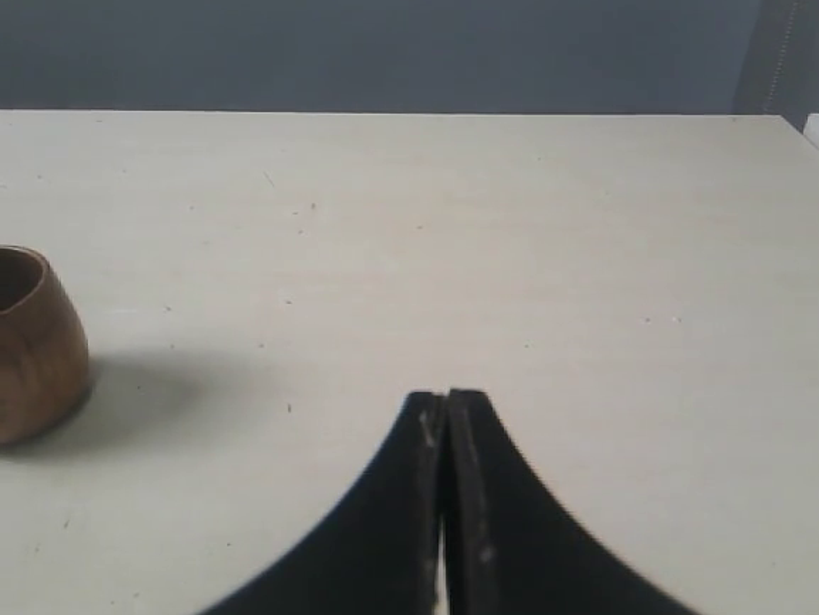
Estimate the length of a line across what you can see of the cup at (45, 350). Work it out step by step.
Physical size ~ 8.1 cm
Edge pixels: (45, 257), (45, 431)
Apparent size = 431 - 257 = 174 px
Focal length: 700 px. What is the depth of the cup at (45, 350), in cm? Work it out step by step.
Depth = focal length * physical size / apparent size = 700 * 8.1 / 174 = 32.6 cm
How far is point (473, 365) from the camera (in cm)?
38.3
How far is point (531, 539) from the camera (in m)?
0.074
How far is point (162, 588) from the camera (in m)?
0.275
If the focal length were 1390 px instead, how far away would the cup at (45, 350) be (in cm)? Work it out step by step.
Depth = focal length * physical size / apparent size = 1390 * 8.1 / 174 = 64.7 cm
